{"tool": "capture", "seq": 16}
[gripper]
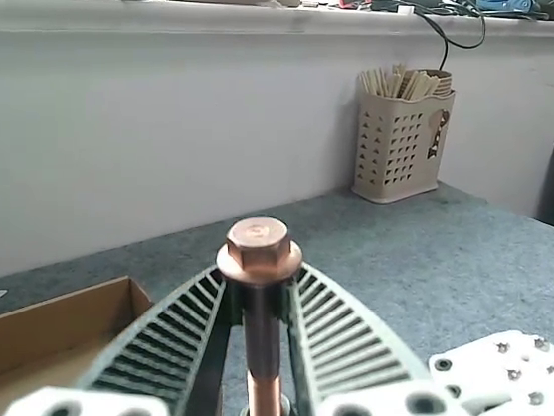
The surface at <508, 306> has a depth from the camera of 18.6 in.
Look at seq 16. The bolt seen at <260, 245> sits 4.4 in from the camera.
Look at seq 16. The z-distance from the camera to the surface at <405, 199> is 28.1 in.
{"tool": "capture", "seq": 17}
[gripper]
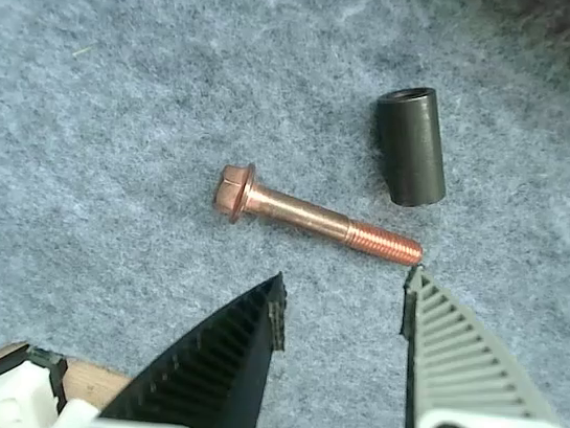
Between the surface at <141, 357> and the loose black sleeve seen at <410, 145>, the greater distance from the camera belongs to the surface at <141, 357>.
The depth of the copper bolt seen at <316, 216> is 6.3 in.
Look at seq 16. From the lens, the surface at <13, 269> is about 18.4 in away.
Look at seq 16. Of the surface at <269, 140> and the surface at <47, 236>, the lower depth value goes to the surface at <47, 236>.
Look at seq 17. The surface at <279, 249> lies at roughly 6.9 in from the camera.
